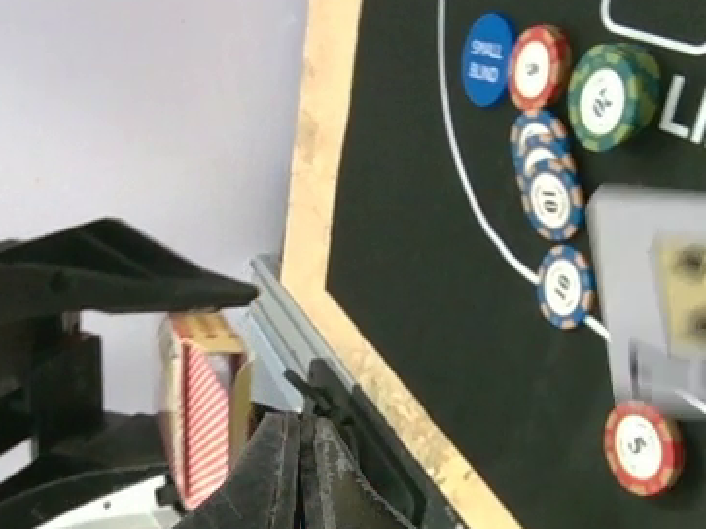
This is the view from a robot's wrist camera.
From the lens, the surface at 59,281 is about 316 millimetres away.
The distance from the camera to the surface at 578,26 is 403 millimetres.
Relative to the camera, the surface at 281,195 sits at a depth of 854 millimetres.
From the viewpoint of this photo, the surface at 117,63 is 742 millimetres away.
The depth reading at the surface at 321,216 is 705 millimetres.
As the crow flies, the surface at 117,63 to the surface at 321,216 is 229 millimetres.
